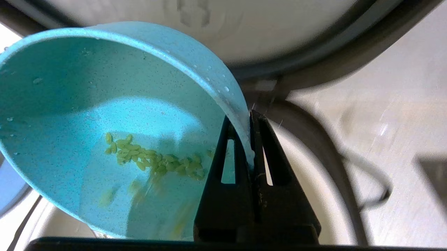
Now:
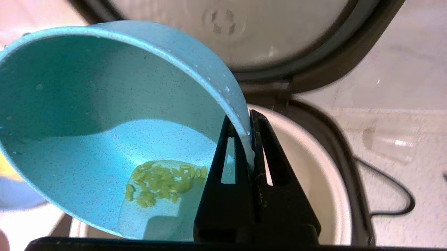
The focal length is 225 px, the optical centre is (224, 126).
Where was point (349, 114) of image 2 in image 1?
[328, 98]
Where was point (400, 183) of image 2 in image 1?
[377, 169]
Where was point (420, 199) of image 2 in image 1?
[395, 184]
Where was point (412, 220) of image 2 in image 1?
[388, 206]
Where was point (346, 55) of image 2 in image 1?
[354, 54]
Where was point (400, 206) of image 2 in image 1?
[377, 194]
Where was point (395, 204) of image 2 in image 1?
[373, 192]
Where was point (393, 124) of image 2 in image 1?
[371, 108]
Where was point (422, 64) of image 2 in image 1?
[405, 47]
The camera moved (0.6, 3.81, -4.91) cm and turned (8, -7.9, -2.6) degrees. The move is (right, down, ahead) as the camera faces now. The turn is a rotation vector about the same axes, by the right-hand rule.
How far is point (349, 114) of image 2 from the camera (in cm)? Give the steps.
Same point in image 1: (328, 98)
Lens distortion: small
With the camera's turn undone = (328, 98) rotated by (-8, 7.9, 2.6) degrees = (368, 134)
Disparity in y = 134 - 114 = 20 px
Pixels from centre = 134 - 126 = 8 px
Depth = (focal length · move down - pixels from centre · move ahead) / disparity = (225 · 3.81 - 8 · (-4.91)) / 20 = (857.25 - (-39.28)) / 20 = 896.53 / 20 = 44.8 cm
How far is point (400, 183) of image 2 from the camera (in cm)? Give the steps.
Same point in image 1: (377, 169)
Lens distortion: small
With the camera's turn undone = (377, 169) rotated by (-8, 7.9, 2.6) degrees = (432, 219)
Disparity in y = 219 - 183 = 36 px
Pixels from centre = 219 - 126 = 93 px
Depth = (focal length · move down - pixels from centre · move ahead) / disparity = (225 · 3.81 - 93 · (-4.91)) / 36 = (857.25 - (-456.63)) / 36 = 1313.88 / 36 = 36.5 cm
